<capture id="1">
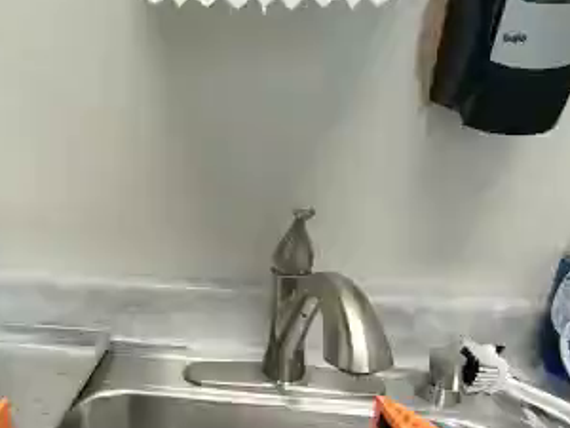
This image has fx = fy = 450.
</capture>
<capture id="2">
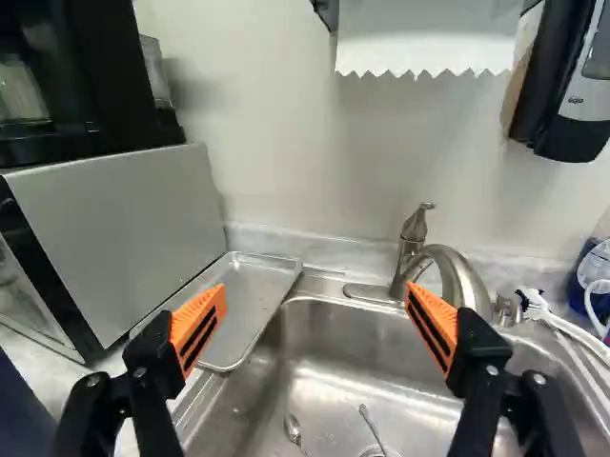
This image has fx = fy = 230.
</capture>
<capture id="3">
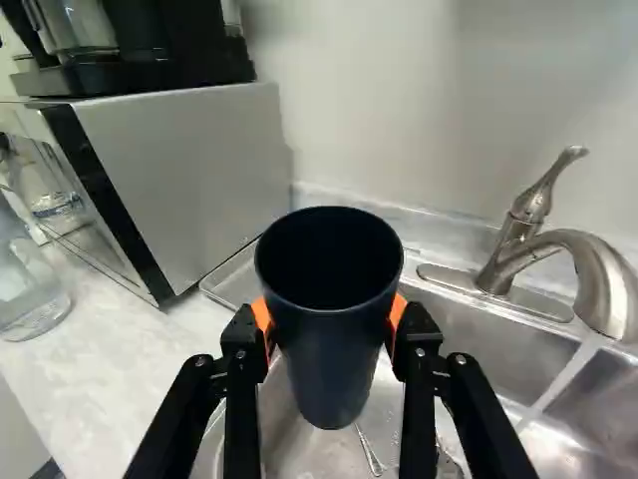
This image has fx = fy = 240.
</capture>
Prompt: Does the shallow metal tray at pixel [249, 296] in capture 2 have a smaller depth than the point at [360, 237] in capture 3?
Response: no

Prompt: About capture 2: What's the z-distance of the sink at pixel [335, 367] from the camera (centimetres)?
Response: around 55.3 cm

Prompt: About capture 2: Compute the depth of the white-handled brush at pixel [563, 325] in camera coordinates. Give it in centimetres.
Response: around 41.2 cm

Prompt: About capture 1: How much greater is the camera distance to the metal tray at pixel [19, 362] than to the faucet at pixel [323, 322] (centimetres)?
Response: around 18.2 cm

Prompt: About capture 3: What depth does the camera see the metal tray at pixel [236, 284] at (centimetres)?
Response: around 46.7 cm

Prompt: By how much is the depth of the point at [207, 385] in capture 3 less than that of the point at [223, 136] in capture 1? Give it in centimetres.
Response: 49.8 cm

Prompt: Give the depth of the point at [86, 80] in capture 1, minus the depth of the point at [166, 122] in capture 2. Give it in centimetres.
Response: 11.9 cm

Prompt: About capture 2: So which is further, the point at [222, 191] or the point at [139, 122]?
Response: the point at [222, 191]

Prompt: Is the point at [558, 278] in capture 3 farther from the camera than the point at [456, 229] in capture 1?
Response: no

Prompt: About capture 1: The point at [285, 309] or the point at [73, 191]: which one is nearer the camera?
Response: the point at [285, 309]

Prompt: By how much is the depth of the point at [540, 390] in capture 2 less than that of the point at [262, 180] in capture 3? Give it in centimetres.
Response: 41.8 cm

